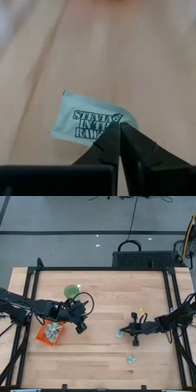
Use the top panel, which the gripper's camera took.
Has the packet @ (89, 122) got more than 24 centimetres of space between it and the camera?
No.
How far is pixel (12, 32) from the packet @ (89, 122), in cm? Reply in plain English.
Roughly 17.2 centimetres in a straight line.
How far does the camera sit from pixel (107, 63), in cm? Reply in plain English.
Its depth is about 19.6 centimetres.
Is the separation between pixel (145, 36) and the camera under 40 centimetres?
Yes.
